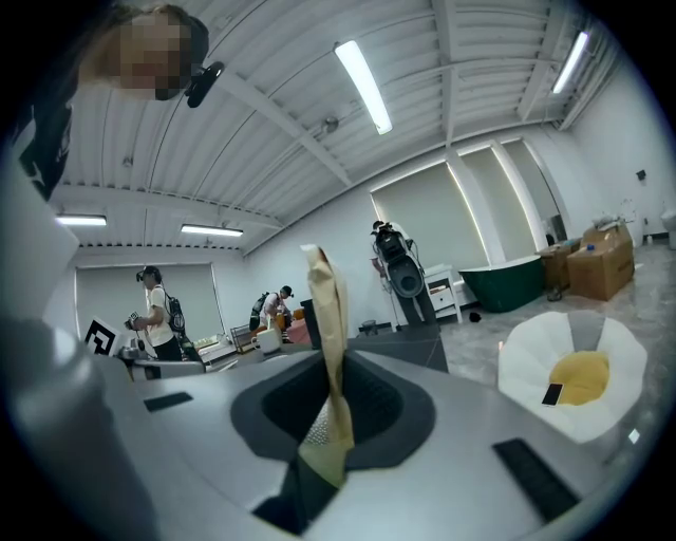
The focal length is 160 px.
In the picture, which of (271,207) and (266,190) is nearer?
(266,190)

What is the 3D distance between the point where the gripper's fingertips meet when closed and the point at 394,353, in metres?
0.339

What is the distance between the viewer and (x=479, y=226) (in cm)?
208.0

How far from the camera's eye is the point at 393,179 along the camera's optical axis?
2654mm

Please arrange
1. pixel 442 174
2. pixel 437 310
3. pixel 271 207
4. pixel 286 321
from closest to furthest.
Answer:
pixel 437 310 < pixel 442 174 < pixel 271 207 < pixel 286 321

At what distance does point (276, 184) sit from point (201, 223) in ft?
5.902

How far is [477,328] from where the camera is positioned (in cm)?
148.2

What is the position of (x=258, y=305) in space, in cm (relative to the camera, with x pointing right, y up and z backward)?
(-154.6, -64.7, -277.1)

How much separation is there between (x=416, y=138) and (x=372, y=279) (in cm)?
261.3

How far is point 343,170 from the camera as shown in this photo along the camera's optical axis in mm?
2470

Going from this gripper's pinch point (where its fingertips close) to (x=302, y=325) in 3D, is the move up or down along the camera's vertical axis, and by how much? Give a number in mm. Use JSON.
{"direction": "down", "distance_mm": 733}

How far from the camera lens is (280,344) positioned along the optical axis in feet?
2.343

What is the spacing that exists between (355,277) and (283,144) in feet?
7.995

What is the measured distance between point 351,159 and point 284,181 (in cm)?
117.7

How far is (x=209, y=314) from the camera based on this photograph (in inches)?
133.29

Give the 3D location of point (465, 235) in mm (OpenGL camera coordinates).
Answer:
(2093, 612, -2226)

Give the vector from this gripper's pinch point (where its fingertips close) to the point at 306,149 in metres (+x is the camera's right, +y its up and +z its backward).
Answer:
(-0.465, 1.780, -1.791)

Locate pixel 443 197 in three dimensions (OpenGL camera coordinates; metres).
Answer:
(1.793, 1.302, -2.341)

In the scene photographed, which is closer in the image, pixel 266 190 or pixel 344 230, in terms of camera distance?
pixel 266 190

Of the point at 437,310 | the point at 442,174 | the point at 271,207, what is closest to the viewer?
the point at 437,310

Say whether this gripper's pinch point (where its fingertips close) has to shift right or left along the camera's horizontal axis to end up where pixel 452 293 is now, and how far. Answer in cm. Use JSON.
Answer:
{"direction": "right", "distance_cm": 148.0}

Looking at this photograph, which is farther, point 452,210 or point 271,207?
point 271,207

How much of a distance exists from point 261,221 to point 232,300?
8.040ft

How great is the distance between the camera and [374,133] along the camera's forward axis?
1.876m

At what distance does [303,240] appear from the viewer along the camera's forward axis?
138.73 inches

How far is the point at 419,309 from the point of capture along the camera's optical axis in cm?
177.0

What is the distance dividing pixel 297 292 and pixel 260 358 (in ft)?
10.187
